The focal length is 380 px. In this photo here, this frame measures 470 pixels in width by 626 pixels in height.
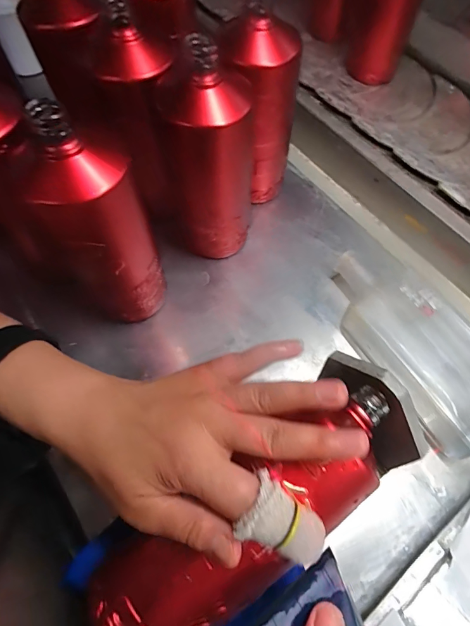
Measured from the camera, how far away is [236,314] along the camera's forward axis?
16.56 inches

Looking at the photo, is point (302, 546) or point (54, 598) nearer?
point (302, 546)

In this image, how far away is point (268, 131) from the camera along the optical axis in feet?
1.301

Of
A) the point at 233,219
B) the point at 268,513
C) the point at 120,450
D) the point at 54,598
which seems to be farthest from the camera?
the point at 233,219

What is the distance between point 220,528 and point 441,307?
0.292 meters

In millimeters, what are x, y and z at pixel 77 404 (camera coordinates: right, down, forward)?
(-93, 55, 239)

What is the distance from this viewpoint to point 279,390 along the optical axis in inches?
8.39

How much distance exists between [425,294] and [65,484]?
0.373 m

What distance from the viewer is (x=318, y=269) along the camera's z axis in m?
0.444

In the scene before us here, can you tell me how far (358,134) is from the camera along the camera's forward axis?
49.7 cm

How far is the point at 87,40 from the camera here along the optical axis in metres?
0.354

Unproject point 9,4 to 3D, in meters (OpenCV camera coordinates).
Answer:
(-0.301, -0.421, 0.548)

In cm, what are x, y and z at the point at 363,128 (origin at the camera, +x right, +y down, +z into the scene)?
(17.8, -25.2, 50.3)

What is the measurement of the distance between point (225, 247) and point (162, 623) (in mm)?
328

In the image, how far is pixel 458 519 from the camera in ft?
0.982

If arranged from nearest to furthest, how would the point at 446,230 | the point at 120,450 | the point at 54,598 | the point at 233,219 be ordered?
the point at 120,450 < the point at 54,598 < the point at 233,219 < the point at 446,230

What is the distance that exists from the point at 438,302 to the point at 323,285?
0.409ft

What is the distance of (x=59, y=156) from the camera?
257 mm

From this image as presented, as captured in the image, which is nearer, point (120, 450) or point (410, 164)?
point (120, 450)

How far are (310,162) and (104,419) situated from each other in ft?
1.554

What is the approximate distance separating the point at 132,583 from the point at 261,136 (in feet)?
1.294

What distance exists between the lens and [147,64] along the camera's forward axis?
1.177ft

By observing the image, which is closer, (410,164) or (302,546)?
(302,546)
